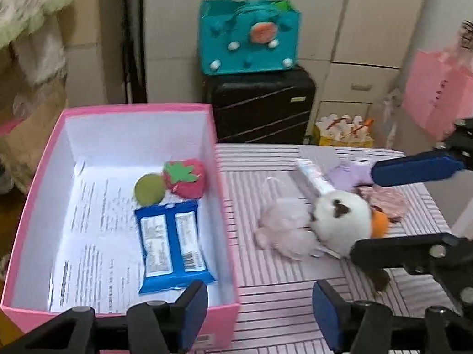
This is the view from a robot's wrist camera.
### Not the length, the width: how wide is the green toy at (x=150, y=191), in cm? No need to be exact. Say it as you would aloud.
Four centimetres.

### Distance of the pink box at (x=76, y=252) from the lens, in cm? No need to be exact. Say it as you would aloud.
Thirty-eight centimetres.

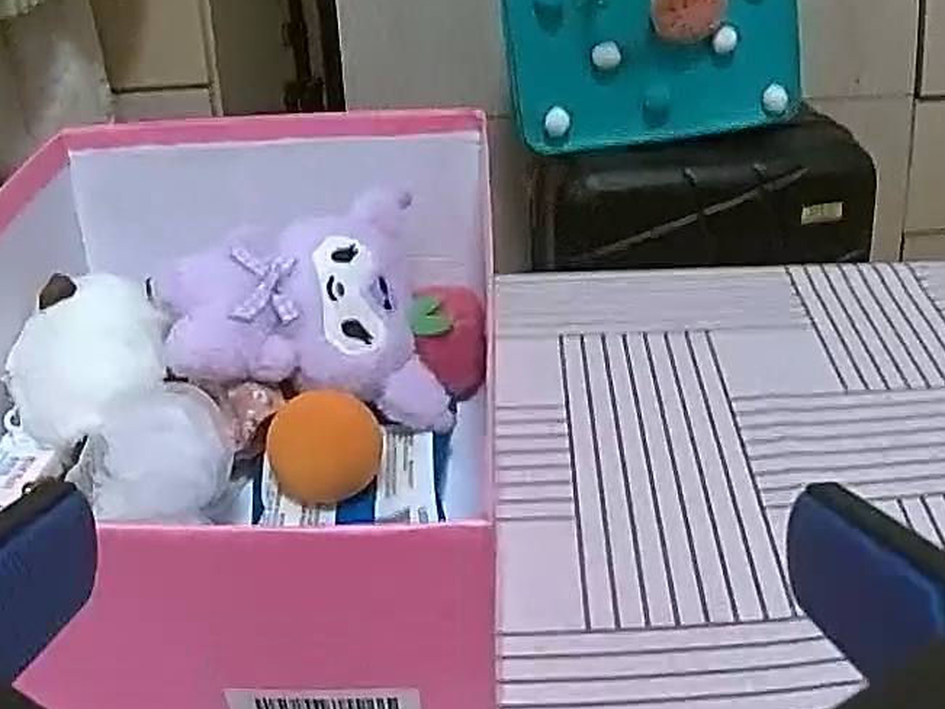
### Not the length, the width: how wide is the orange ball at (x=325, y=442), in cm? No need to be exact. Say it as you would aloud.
Four centimetres.

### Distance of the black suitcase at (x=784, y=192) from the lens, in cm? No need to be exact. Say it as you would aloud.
One hundred five centimetres.

